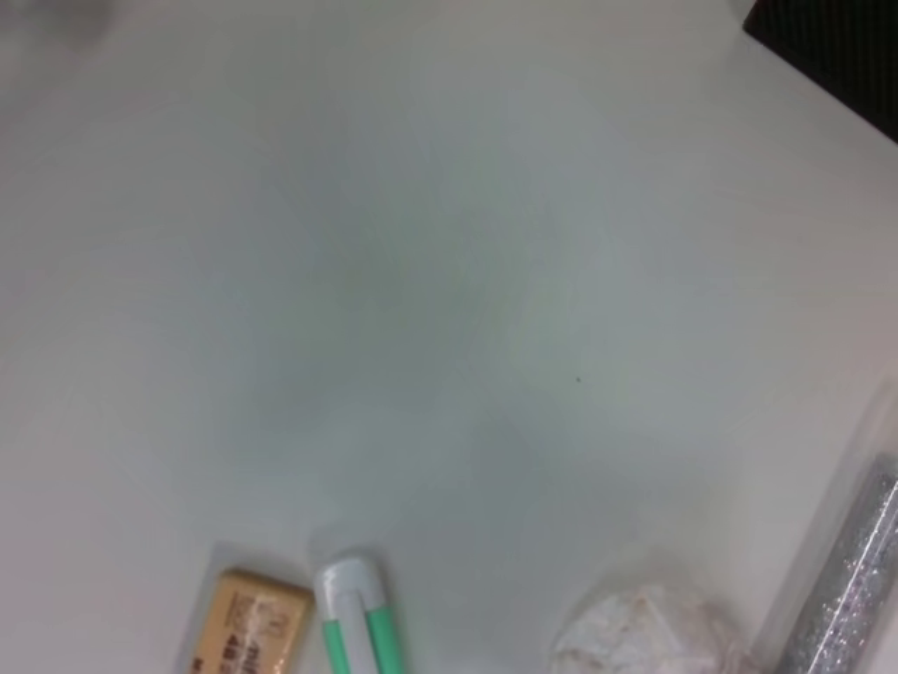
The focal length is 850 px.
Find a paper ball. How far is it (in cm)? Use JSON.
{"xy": [646, 633], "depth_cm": 19.6}
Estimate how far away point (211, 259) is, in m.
0.22
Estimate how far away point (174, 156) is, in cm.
22.2
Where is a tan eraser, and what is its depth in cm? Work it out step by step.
Position in the image: (251, 633)
Edge pixels: (205, 617), (296, 647)
Apparent span = sqrt((296 - 205)^2 + (647 - 617)^2) = 96 px
Physical span: about 2.2 cm
Depth = focal length * physical span / apparent span = 850 * 2.2 / 96 = 19.5 cm
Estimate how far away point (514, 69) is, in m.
0.22
